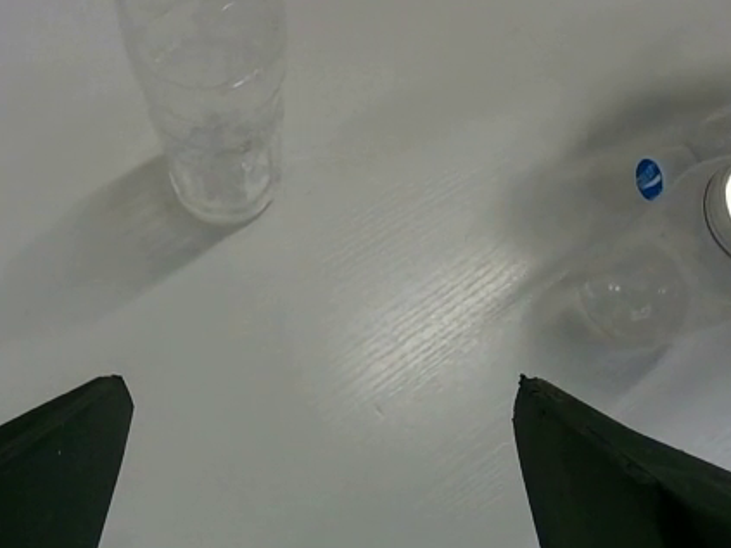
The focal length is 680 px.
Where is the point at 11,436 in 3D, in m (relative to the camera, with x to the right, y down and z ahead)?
(-0.056, 0.026, 0.104)

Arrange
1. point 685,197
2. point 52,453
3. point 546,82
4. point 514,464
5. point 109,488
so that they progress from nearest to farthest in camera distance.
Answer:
point 52,453, point 109,488, point 685,197, point 514,464, point 546,82

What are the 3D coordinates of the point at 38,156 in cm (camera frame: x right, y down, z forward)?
(-18.9, -6.8, 38.9)

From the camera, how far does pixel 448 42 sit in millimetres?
443

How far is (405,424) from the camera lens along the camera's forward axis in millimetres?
366

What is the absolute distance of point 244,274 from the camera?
1.251ft

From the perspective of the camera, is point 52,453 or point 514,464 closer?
point 52,453

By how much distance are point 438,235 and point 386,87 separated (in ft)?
0.333

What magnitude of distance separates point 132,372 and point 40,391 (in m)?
0.048

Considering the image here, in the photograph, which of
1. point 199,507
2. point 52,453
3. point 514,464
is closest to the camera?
point 52,453

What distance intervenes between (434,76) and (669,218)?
7.23 inches

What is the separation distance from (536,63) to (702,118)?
0.372 feet

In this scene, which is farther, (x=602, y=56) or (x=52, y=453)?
(x=602, y=56)

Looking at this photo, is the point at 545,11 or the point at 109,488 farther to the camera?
the point at 545,11

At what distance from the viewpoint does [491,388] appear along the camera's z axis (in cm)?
37.8

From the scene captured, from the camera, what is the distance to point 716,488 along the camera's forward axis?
0.084m

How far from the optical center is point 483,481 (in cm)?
36.2

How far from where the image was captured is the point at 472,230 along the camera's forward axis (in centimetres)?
40.5

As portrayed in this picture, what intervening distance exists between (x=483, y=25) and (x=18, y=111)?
0.293 metres

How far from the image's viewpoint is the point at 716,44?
466 mm

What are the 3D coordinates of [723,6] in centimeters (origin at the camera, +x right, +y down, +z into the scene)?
(24.4, -18.2, 47.6)

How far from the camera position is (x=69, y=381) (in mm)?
353

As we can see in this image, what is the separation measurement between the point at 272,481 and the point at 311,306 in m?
0.097
